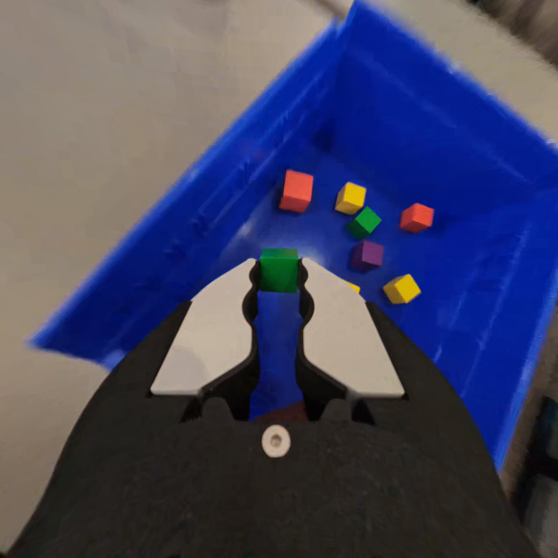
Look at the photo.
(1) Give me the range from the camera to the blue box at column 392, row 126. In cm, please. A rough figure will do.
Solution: 21 cm
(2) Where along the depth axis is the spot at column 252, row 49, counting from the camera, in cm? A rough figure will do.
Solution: 26 cm
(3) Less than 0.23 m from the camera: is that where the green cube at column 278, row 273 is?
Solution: Yes
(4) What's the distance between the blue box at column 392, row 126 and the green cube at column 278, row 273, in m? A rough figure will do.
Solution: 0.19 m
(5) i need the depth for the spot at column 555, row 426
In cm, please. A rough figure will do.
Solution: 108 cm
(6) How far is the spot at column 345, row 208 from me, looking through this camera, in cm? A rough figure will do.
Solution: 24 cm
